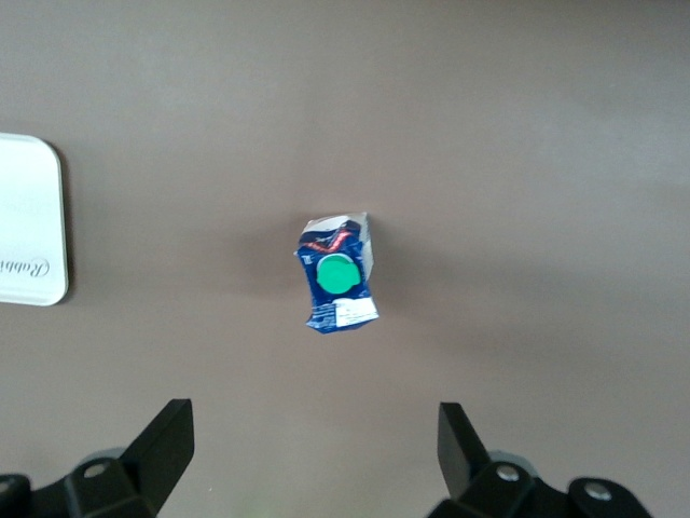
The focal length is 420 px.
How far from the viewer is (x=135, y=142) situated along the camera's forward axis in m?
0.516

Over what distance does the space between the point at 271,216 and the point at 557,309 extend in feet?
1.305

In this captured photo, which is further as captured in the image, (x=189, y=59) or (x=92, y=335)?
(x=92, y=335)

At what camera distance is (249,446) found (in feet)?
2.027

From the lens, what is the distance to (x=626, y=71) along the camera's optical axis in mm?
482

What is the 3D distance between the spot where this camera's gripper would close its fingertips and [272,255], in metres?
0.398

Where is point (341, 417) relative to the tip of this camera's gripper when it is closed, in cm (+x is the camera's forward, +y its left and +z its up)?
(43.9, -0.1, -16.6)

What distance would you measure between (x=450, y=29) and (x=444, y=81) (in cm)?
5.6

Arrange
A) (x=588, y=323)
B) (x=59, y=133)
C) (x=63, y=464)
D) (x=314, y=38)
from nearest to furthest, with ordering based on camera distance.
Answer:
(x=314, y=38)
(x=59, y=133)
(x=588, y=323)
(x=63, y=464)

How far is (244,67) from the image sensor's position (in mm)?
491

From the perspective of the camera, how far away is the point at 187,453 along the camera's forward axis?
146mm

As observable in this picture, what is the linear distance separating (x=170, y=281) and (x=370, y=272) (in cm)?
26.8

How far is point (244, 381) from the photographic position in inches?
23.31

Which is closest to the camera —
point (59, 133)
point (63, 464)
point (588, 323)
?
point (59, 133)

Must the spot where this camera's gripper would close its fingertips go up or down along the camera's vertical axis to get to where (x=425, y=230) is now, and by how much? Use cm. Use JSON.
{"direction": "up", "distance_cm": 9.8}

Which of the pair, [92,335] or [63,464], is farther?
[63,464]

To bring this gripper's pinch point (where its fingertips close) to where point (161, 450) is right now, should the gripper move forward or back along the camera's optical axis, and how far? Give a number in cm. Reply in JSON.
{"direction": "back", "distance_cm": 4.1}

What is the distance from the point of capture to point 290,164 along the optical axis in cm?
51.8

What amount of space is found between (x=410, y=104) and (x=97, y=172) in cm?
40.0

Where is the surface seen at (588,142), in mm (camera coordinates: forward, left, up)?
(502, -292, 143)

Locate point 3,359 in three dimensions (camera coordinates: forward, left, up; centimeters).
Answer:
(59.3, 49.3, -14.2)

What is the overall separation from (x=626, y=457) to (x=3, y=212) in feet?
3.041

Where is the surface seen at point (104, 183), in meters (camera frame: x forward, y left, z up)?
(0.529, 0.311, 0.098)

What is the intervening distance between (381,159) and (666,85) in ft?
1.127

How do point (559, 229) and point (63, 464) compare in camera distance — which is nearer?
point (559, 229)

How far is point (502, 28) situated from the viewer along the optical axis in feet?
1.557

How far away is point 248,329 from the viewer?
0.573m
